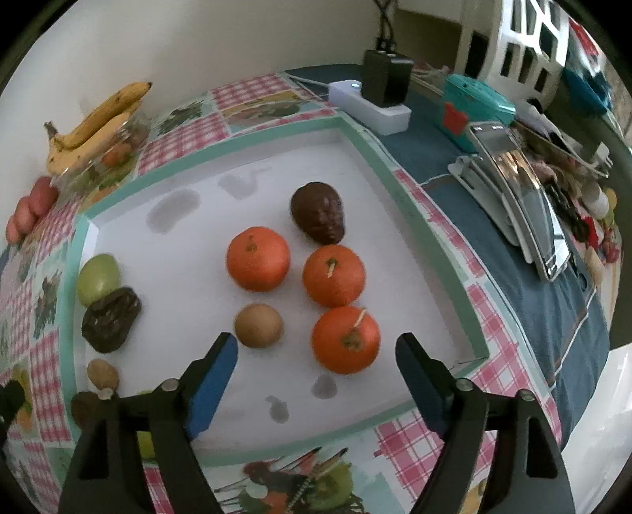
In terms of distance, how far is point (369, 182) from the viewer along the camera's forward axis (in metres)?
0.20

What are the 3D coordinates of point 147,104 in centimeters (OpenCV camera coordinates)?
(-32.2, -32.3, 29.8)

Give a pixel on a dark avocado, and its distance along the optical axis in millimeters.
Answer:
(318,214), 152 millimeters

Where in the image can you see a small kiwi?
(103, 374)

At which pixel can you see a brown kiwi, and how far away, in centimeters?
(259, 325), 12.6 centimeters

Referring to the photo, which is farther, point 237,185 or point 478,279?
point 237,185

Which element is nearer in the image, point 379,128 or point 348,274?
point 348,274

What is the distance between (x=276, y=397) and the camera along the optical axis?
5.05 inches

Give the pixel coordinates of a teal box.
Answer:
(474, 107)

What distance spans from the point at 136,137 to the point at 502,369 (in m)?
0.50

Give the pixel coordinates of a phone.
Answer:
(518, 190)

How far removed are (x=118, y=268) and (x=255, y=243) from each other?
134 mm

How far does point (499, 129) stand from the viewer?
0.542 ft

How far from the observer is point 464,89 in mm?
176

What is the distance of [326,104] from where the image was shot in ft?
0.85

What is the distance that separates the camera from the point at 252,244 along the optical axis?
0.13 m

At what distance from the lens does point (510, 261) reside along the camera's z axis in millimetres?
161

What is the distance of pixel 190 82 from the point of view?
1.016 feet

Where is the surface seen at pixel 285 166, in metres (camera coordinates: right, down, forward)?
(-0.027, -0.097, 0.209)

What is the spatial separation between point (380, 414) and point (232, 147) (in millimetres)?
243

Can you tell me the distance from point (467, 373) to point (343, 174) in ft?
0.59

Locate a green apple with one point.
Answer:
[98,274]

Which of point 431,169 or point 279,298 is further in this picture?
point 431,169
